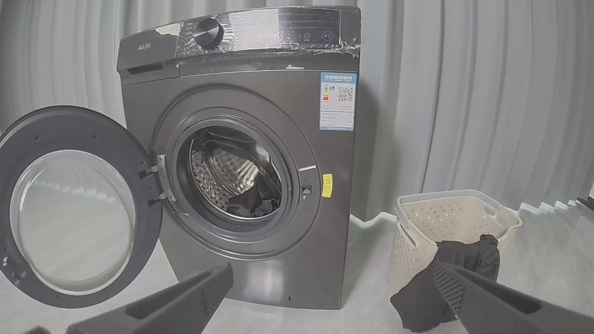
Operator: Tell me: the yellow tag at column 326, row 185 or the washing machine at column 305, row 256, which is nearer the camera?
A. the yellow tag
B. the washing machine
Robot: A
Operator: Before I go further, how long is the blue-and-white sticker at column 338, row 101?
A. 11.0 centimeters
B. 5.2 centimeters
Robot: A
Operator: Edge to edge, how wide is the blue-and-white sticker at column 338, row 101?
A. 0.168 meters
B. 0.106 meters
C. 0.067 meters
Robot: C
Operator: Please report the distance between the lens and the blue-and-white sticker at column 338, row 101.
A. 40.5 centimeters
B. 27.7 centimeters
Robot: A
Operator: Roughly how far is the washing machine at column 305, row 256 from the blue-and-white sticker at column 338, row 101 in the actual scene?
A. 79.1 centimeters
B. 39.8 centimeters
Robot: B
